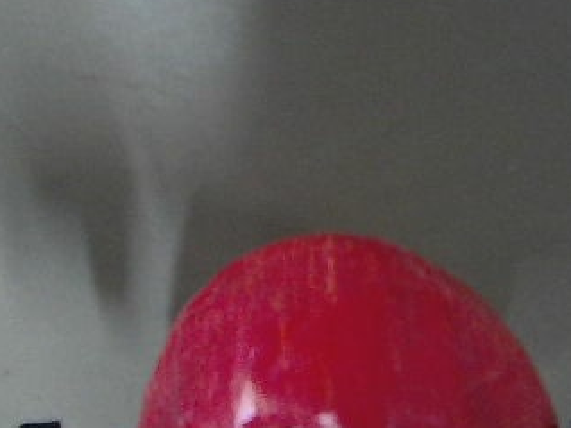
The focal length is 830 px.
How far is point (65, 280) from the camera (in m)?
0.18
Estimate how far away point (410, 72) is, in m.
0.17
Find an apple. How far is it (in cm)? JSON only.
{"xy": [349, 398], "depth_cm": 13.0}
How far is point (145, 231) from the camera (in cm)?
17.8
